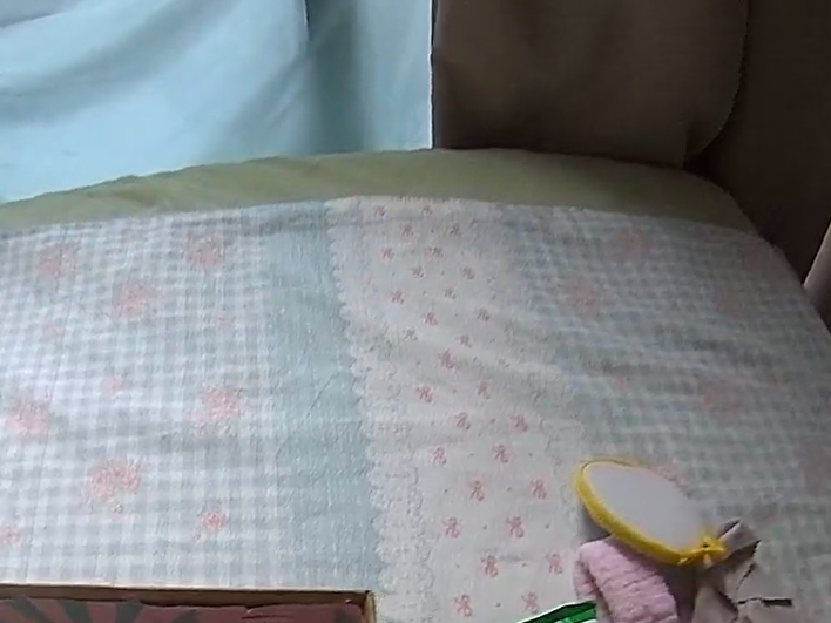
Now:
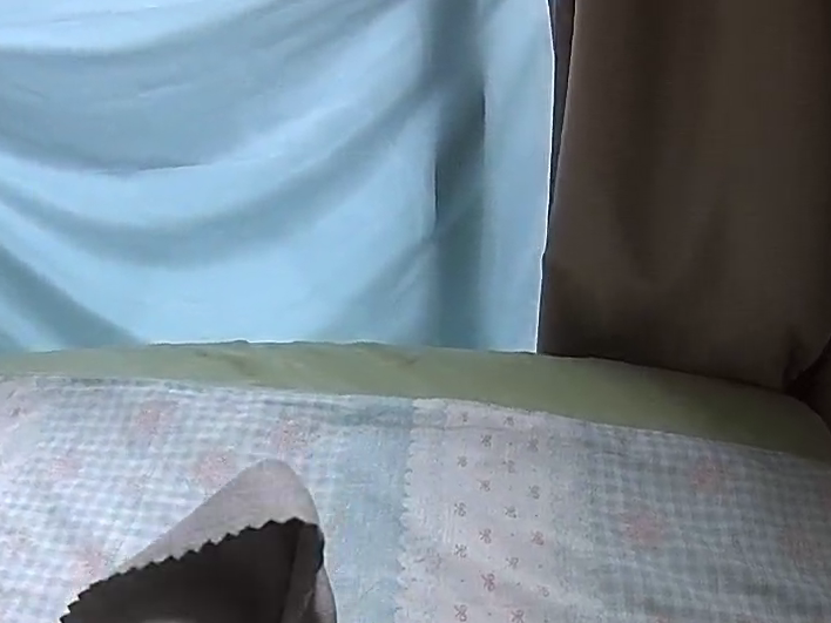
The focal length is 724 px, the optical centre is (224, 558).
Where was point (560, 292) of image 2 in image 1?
[451, 87]
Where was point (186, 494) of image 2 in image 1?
[109, 327]
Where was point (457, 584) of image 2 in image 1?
[414, 367]
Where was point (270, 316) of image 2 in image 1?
[147, 154]
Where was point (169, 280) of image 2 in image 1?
[38, 136]
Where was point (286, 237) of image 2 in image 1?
[157, 72]
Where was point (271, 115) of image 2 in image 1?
out of view
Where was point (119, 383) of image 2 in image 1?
[10, 236]
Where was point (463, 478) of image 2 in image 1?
[393, 267]
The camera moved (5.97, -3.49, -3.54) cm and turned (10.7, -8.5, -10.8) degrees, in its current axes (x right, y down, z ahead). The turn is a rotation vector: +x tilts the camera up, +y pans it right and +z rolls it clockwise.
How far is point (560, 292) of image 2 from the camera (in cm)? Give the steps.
In image 1: (451, 87)
Lens distortion: too large to triangulate
Depth by eye ≈ 75.8 cm
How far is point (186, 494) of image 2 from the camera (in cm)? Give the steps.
In image 1: (109, 327)
Lens distortion: too large to triangulate
Depth by eye ≈ 71.6 cm
